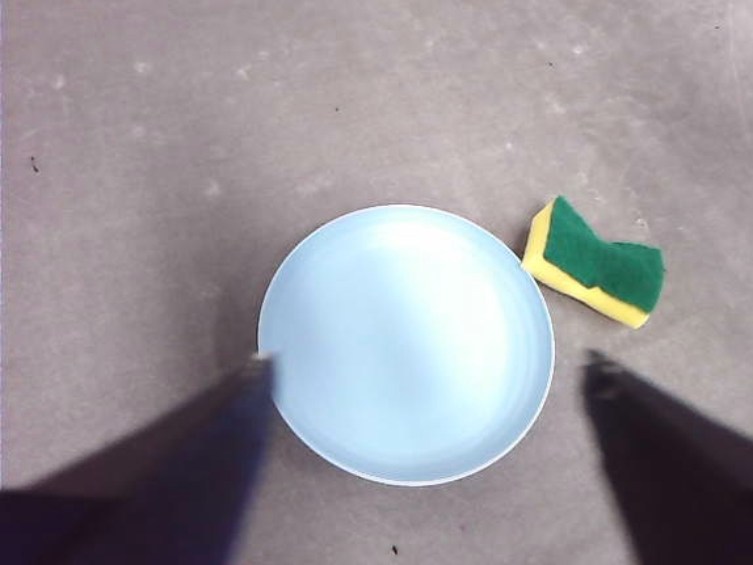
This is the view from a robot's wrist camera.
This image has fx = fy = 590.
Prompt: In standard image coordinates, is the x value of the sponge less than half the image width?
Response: no

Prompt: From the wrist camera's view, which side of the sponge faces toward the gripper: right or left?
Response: left

